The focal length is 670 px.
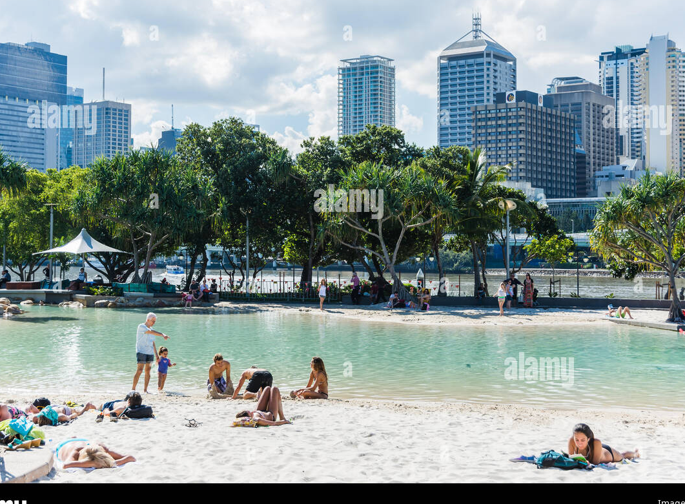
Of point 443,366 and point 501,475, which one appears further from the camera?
point 443,366

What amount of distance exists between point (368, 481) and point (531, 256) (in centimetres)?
3627

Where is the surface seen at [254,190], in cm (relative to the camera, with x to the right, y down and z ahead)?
(-552, -386, 4180)

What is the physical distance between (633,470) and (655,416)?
4.09 meters

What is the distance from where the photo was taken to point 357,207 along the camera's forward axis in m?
36.6

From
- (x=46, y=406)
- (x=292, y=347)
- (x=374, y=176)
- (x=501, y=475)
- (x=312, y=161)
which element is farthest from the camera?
(x=312, y=161)

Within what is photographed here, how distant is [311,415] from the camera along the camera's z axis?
465 inches

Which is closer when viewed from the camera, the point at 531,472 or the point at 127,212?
the point at 531,472

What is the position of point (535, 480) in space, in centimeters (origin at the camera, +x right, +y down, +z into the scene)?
(226, 267, 792)

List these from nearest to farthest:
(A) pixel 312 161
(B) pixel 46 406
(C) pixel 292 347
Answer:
(B) pixel 46 406
(C) pixel 292 347
(A) pixel 312 161

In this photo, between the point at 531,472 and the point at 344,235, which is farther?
the point at 344,235

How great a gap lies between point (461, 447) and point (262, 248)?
3813 centimetres

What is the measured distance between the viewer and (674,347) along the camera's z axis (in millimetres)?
21615

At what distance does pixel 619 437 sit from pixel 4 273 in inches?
1767

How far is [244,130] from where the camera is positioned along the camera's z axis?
43560mm

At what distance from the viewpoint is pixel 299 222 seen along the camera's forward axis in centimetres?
4286

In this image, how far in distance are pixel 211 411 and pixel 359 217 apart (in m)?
26.9

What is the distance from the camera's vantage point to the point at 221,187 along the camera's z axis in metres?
41.7

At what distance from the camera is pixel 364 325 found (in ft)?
94.2

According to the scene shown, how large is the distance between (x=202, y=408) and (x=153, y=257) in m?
36.0

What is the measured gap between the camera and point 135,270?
43084 mm

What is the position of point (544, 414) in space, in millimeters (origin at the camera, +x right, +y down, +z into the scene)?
(3627, 2911, 12092)

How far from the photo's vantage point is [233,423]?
1082 cm
